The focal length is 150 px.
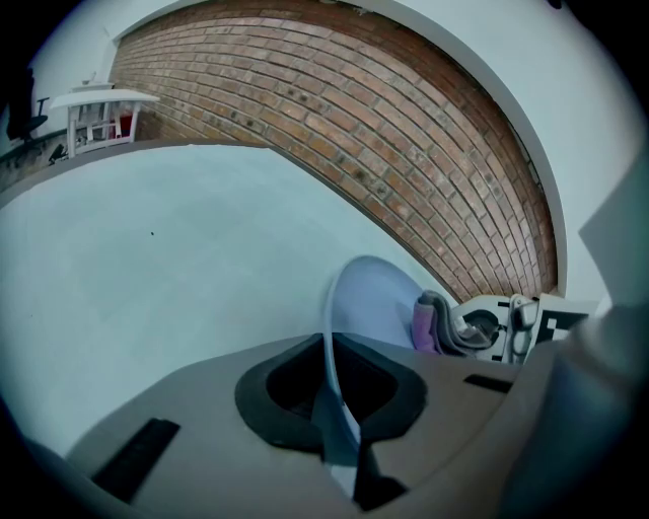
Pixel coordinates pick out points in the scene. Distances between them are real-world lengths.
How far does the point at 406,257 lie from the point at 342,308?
369 mm

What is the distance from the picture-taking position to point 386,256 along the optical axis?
0.323 metres

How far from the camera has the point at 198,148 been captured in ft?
0.634

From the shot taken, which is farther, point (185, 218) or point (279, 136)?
point (279, 136)

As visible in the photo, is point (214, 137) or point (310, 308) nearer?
point (310, 308)

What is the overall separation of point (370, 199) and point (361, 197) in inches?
1.39

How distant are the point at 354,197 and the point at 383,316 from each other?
19.18 inches

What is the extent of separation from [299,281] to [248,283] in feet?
0.167

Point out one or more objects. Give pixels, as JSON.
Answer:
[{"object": "white shelf", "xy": [104, 96]}]

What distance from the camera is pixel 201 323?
7.8 centimetres

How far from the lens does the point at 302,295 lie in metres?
0.144

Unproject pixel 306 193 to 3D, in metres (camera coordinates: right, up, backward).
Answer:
(-0.039, 0.143, -0.317)

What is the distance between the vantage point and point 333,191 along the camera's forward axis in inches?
18.10

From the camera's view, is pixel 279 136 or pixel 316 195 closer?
pixel 316 195

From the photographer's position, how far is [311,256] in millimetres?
186

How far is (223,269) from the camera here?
0.112 metres

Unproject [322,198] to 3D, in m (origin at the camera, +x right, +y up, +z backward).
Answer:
(-0.004, 0.145, -0.353)

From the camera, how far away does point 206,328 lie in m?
0.079
